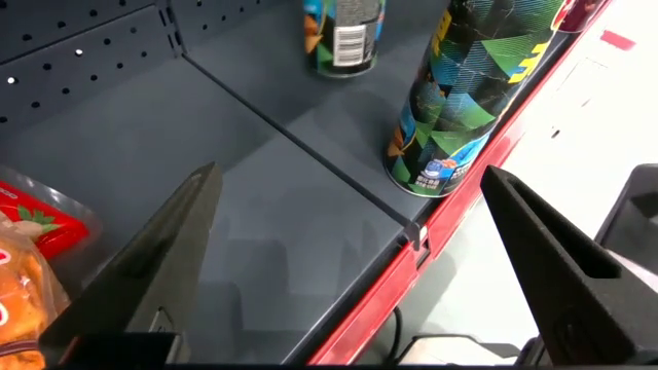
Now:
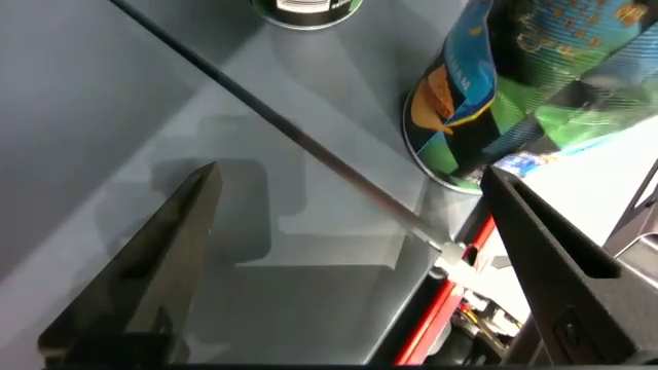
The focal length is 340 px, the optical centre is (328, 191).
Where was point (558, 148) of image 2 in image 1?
[448, 154]
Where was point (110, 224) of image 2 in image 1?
[218, 197]
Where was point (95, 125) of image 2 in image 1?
[214, 149]
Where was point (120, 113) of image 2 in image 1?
[228, 145]
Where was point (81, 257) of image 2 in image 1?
hidden
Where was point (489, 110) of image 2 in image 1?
[415, 137]
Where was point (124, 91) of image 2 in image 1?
[231, 135]
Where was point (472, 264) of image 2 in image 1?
[421, 235]
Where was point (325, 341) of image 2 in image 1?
[333, 266]
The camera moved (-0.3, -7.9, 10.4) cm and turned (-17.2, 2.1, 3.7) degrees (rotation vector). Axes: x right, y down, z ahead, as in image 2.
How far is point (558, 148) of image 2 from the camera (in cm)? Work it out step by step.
Match in image 1: (448, 154)
Lens distortion: small
Corrected for the turn = (448, 154) rotated by (17.2, -2.1, -3.7) degrees = (437, 37)
Shift in x = 437 - 558 = -121 px
Pixels from centre = 437 - 328 = 109 px
Depth = (focal length × move right - pixels from centre × move ahead) / shift = (340 × (-0.3) - 109 × 10.4) / (-121) = (-102 - 1133.6) / (-121) = -1235.6 / (-121) = 10.2 cm
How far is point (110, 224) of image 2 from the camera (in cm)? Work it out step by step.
Match in image 1: (218, 197)
Lens distortion: small
Corrected for the turn = (218, 197) rotated by (17.2, -2.1, -3.7) degrees = (197, 100)
Shift in y = 100 - 224 = -124 px
Pixels from centre = 100 - 191 = -91 px
Depth = (focal length × move down - pixels from centre × move ahead) / shift = (340 × (-7.9) - (-91) × 10.4) / (-124) = (-2686 - (-946.4)) / (-124) = -1739.6 / (-124) = 14.0 cm
